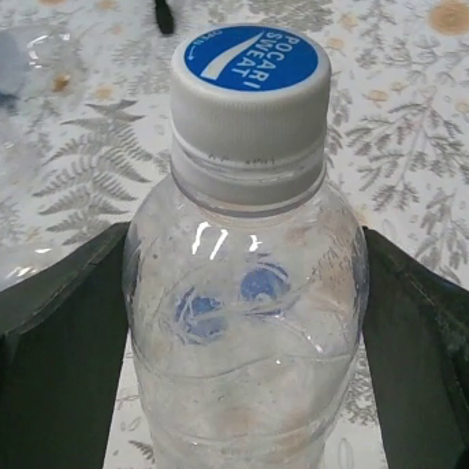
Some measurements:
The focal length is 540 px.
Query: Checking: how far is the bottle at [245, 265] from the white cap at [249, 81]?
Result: Straight line: 0.039 meters.
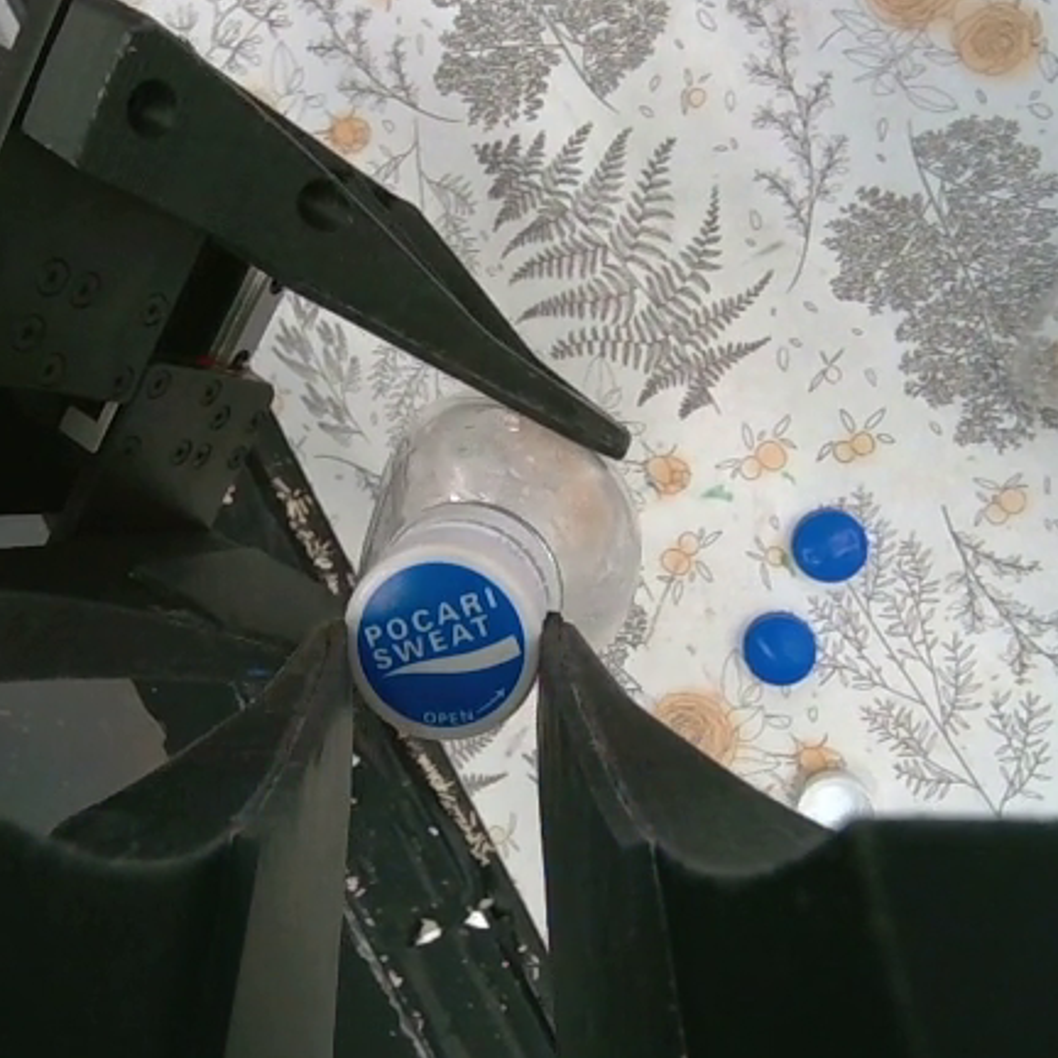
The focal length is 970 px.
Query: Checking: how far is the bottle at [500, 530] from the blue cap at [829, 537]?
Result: Straight line: 0.281 meters.
